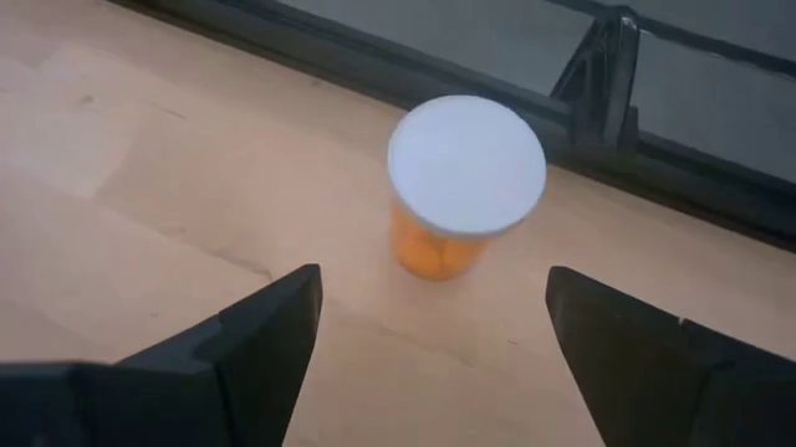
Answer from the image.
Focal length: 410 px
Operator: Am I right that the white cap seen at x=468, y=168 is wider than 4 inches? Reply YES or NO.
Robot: NO
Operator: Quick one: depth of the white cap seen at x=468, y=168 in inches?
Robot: 4.4 inches
